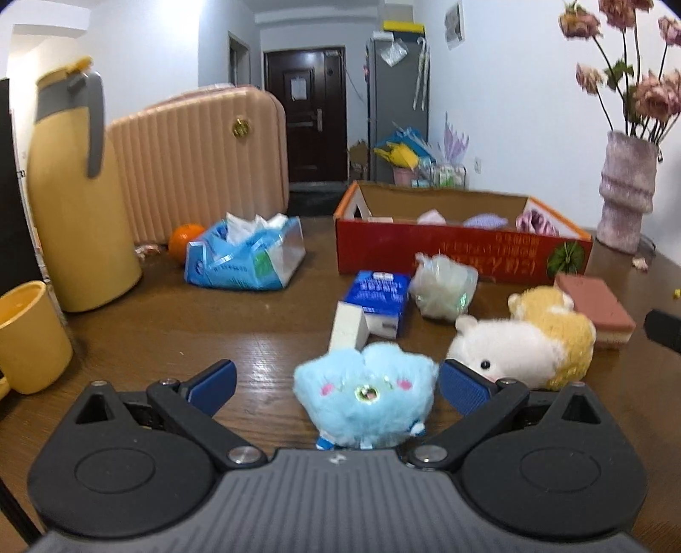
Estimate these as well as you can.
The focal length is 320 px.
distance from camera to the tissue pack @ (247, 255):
34.0 centimetres.
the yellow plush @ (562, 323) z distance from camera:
18.3 centimetres.
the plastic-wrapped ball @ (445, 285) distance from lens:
26.0 centimetres.
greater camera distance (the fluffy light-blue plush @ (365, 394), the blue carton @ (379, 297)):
The blue carton.
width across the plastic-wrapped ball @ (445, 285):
5.9 centimetres.
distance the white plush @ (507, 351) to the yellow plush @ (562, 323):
4.9 centimetres.
